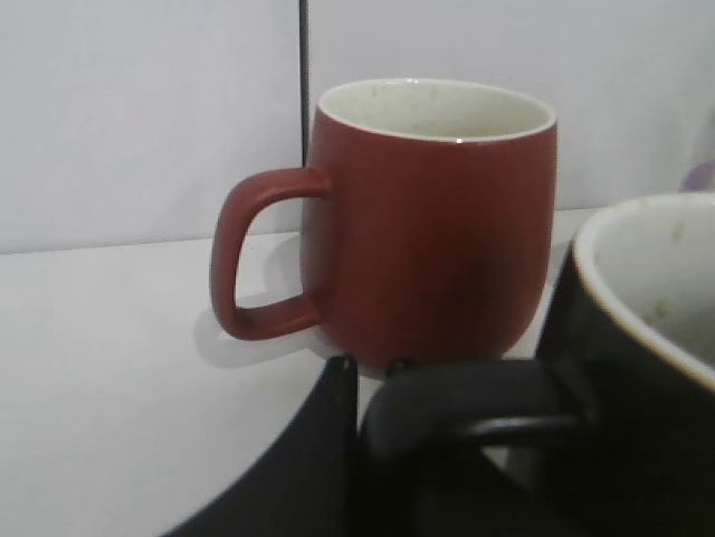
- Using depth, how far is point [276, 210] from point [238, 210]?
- Taking depth into account, point [276, 210] and point [238, 210] are 11.9 cm apart.
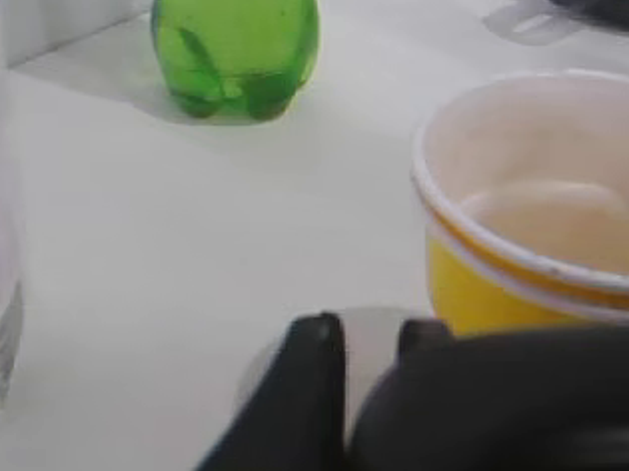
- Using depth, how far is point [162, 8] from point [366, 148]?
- Taking depth into account, point [162, 8] and point [366, 148] are 8.6 cm apart.
